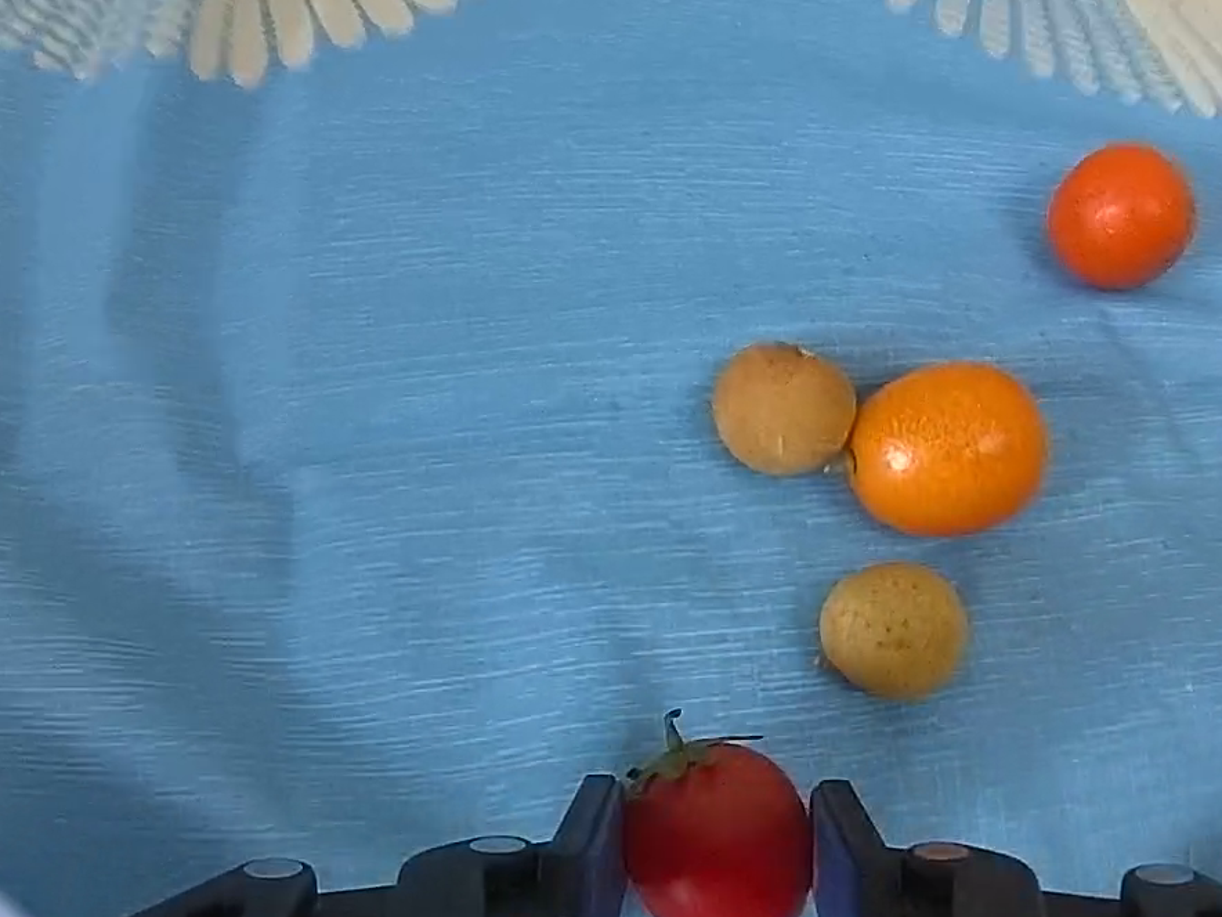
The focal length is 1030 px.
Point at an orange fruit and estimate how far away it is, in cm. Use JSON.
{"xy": [947, 450], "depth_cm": 18.7}
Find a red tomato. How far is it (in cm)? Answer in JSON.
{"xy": [718, 837], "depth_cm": 13.7}
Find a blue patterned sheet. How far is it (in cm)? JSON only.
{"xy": [241, 132], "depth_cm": 21.3}
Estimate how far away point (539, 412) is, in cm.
20.0
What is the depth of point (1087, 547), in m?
0.208
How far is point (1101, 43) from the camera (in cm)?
27.4
